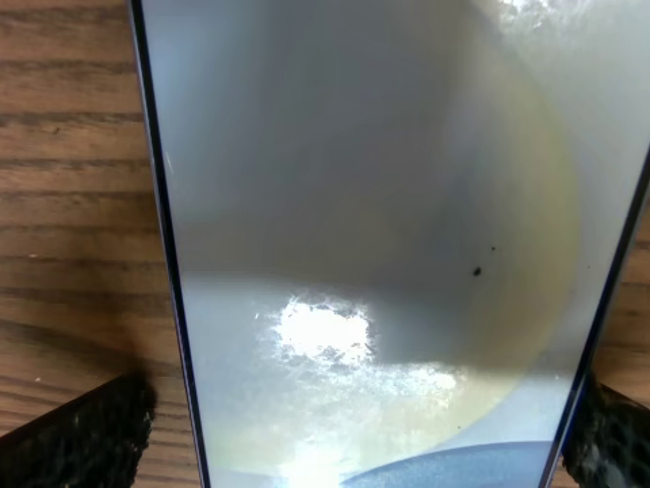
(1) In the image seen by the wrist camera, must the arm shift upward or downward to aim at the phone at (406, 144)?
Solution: up
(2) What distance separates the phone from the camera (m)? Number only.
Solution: 0.07
